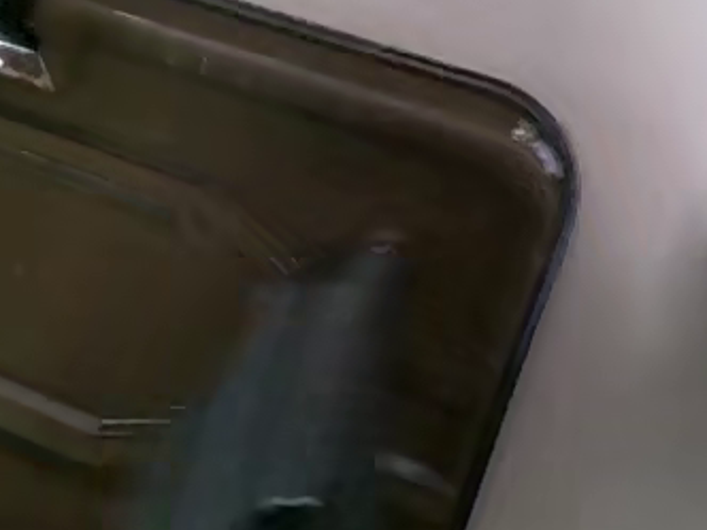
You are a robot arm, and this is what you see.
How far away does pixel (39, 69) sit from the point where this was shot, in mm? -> 115 millimeters
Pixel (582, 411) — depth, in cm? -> 9.2 centimeters
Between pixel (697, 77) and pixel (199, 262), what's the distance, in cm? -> 6.7 centimeters
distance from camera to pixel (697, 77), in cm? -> 10.3 centimeters
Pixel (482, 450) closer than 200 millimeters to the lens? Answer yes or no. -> yes
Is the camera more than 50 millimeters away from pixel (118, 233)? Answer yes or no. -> yes
